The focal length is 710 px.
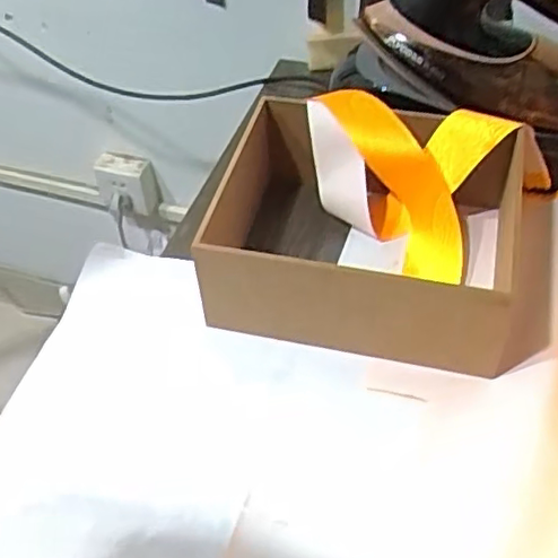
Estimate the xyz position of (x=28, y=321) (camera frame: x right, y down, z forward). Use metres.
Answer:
(-0.523, 0.089, 1.479)

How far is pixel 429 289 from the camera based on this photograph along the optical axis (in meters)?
0.542

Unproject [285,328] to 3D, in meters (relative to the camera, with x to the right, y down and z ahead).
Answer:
(0.005, 0.042, 0.613)

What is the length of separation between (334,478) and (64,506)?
200 millimetres

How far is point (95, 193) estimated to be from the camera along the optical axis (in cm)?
117.3

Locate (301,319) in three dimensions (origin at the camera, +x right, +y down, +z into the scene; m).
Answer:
(0.019, 0.034, 0.601)

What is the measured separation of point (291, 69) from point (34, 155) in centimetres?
46.5

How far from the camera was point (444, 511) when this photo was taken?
50.1cm

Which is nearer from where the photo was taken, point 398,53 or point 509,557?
point 509,557

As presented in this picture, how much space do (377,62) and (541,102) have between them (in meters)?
0.180

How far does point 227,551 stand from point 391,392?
18.4cm

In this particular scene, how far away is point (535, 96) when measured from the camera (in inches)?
29.78

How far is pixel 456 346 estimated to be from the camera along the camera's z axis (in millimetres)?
571

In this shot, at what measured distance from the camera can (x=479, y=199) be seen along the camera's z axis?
2.273ft

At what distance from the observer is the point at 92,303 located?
63.6 cm

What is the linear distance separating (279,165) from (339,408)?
0.273m

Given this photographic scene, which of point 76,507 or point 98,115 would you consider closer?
point 76,507

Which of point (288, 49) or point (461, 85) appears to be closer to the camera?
point (461, 85)

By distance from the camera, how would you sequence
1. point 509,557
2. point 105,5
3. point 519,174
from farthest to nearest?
point 105,5, point 519,174, point 509,557

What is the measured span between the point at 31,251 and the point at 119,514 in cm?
92.6

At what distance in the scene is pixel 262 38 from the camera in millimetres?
1064

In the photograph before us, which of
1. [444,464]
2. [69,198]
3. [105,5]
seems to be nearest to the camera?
[444,464]

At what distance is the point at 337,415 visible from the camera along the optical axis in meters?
0.564
